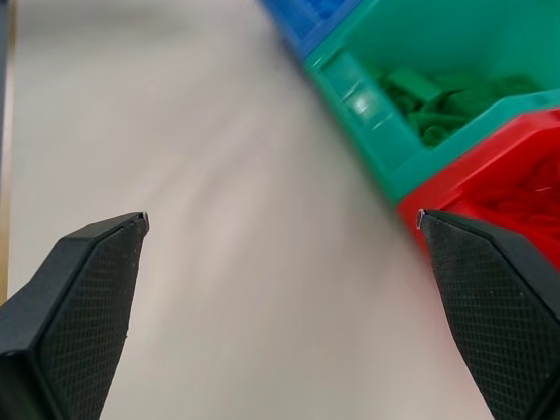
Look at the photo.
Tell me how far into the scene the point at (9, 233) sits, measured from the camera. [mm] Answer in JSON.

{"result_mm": 196}

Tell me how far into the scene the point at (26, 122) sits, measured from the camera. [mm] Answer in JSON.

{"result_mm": 241}

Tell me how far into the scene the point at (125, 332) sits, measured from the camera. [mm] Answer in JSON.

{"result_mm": 84}

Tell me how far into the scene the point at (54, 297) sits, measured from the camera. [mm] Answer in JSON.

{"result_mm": 59}

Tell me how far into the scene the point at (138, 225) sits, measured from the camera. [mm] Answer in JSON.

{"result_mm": 95}

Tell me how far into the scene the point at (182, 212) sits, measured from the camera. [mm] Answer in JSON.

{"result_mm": 218}

